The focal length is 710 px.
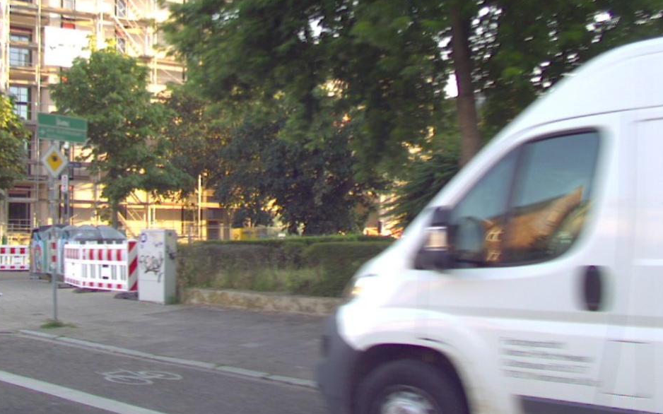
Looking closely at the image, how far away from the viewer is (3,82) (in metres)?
35.5

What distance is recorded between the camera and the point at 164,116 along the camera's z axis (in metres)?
24.1

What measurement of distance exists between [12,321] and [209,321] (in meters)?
3.17

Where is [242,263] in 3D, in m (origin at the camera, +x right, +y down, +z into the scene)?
(-1.71, 1.05, 13.29)

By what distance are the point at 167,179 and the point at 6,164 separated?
11982 mm

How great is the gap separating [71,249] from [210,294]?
5.37 metres

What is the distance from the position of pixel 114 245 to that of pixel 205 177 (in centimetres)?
2150

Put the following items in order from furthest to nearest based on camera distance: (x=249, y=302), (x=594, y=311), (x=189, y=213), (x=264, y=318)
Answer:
(x=189, y=213) → (x=249, y=302) → (x=264, y=318) → (x=594, y=311)

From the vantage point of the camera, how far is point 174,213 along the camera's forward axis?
40706 mm

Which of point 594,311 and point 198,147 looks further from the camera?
point 198,147

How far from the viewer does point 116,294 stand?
15427 millimetres

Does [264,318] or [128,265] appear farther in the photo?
[128,265]

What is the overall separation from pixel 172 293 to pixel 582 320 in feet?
35.8

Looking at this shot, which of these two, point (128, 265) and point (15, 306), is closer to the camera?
point (15, 306)

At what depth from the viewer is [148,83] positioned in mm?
25265

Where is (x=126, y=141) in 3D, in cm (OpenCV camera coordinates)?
(-726, -226, 2421)

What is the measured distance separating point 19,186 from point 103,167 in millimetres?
18055

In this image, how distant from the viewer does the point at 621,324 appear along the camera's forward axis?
3.53 metres

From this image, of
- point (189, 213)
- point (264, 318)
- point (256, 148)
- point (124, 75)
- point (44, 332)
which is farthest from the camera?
point (189, 213)

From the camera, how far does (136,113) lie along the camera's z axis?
73.9 feet

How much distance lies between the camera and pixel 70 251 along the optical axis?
1670cm

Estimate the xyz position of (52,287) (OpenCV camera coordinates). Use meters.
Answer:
(-7.53, 2.13, 18.19)

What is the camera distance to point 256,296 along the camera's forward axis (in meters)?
12.6
